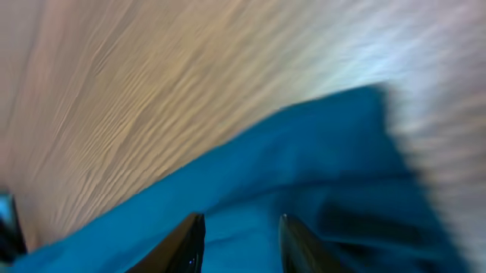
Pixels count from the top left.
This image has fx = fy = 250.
The side of the gripper that the shirt @ (304,158) is on is the right.
Counting only the direction the gripper points, the shirt @ (304,158) is ahead of the jaw tips by 6.3 centimeters.
